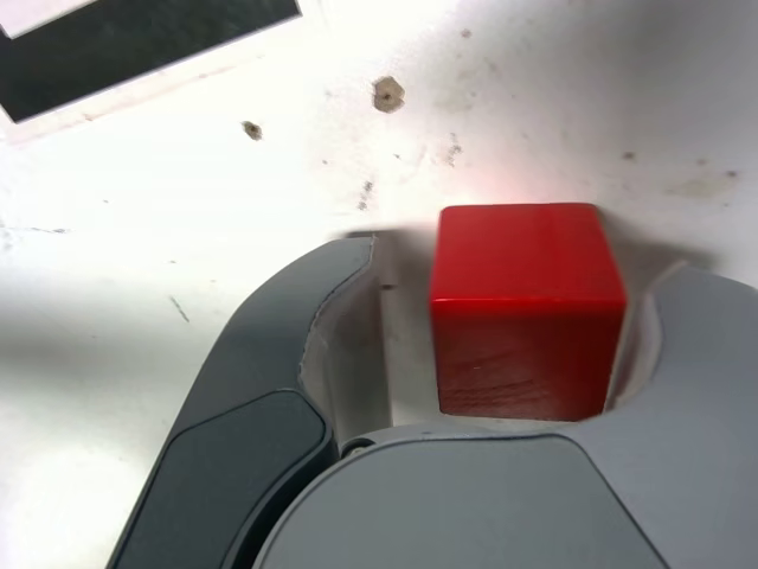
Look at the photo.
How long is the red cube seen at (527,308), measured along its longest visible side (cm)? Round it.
5 cm.
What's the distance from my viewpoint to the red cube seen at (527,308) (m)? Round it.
0.09 m.
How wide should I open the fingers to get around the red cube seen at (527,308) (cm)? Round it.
4 cm.
